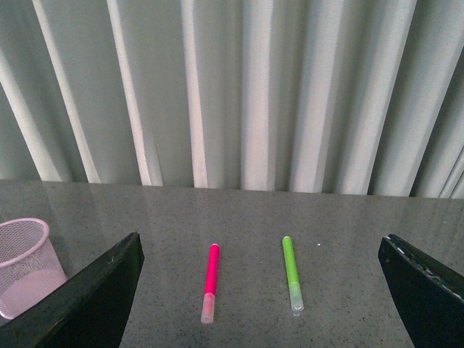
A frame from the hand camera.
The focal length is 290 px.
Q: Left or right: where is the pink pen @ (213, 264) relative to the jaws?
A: left
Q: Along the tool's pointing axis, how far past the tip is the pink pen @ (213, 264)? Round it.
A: 23 cm
